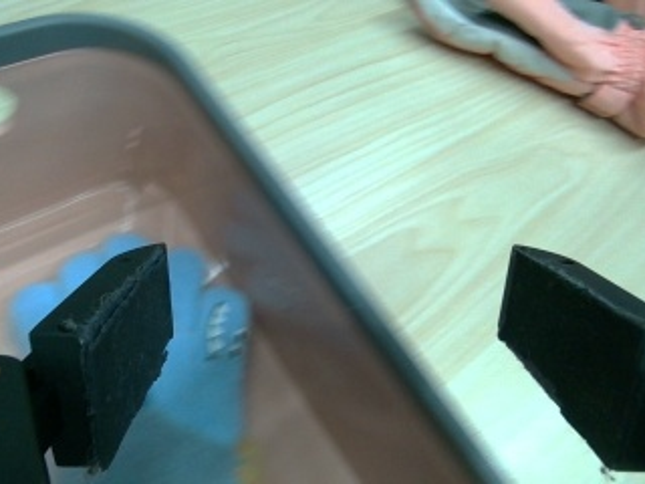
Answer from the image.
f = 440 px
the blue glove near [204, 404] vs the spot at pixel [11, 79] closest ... the spot at pixel [11, 79]
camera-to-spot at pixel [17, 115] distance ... 6 in
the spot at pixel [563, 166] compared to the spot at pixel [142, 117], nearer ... the spot at pixel [142, 117]
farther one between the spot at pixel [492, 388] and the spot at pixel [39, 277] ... the spot at pixel [492, 388]
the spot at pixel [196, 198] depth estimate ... 8 in
